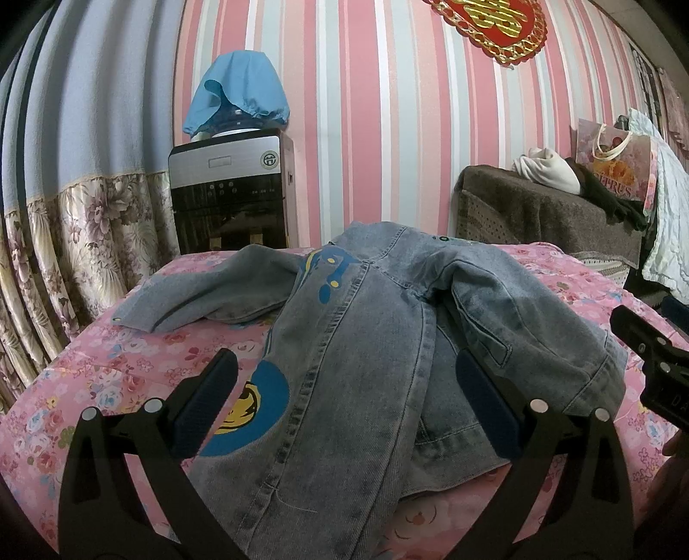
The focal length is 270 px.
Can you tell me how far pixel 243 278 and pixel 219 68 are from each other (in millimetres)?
687

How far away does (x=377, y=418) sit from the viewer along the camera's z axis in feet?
0.516

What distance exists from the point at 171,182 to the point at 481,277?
2.585 feet

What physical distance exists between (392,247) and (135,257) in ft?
2.296

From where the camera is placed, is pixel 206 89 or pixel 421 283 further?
pixel 206 89

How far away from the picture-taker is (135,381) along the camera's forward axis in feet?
0.649

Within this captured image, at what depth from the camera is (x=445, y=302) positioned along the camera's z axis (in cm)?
29.3

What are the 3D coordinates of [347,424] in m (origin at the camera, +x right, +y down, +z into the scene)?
(0.002, 0.100, 0.160)

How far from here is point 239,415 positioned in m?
0.165

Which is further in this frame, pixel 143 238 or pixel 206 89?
pixel 143 238

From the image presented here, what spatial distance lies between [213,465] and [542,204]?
815 millimetres

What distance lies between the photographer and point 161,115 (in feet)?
2.317

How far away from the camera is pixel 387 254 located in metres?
0.421

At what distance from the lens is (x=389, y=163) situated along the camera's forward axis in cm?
93.9

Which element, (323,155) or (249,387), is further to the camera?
(323,155)

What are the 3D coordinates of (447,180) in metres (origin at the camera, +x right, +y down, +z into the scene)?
(0.414, -0.385, 0.966)

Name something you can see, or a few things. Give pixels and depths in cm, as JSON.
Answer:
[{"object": "jacket", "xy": [366, 353], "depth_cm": 22.0}]

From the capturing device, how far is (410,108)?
2.783 feet
